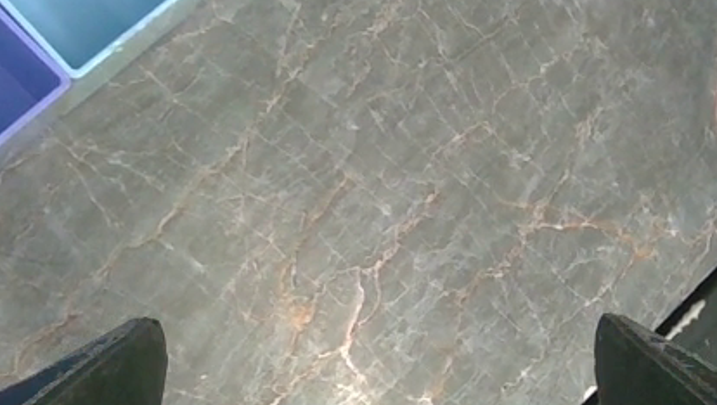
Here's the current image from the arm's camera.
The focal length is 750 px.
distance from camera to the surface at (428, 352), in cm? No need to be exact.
36 centimetres
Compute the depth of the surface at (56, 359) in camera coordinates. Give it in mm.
293 millimetres
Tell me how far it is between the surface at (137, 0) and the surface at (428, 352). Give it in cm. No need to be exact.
20 centimetres
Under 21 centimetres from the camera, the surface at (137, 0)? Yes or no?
no
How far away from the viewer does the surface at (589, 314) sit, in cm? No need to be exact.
40 centimetres
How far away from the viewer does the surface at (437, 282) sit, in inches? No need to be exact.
14 inches
